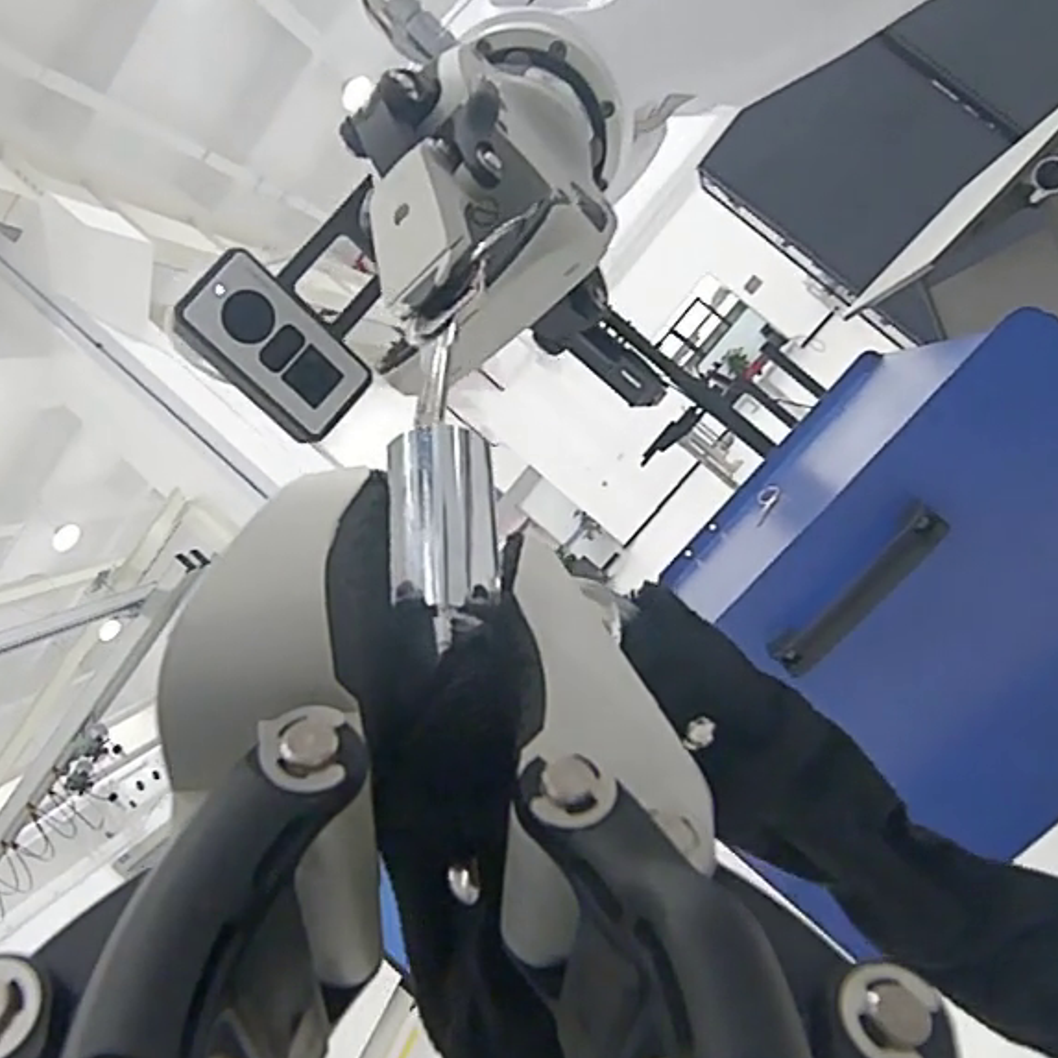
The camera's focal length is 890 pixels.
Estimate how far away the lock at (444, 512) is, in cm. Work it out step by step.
Actual size ≈ 1.5 cm
Opposite edges: (390, 515), (495, 510)
Apparent size = √((495 - 390)² + (515 - 510)²) = 105 px
Depth = focal length · actual size / apparent size = 890 · 1.5 / 105 = 12.7 cm
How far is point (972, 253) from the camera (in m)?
2.307
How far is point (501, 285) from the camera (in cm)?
19.0
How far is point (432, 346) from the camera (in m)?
0.189
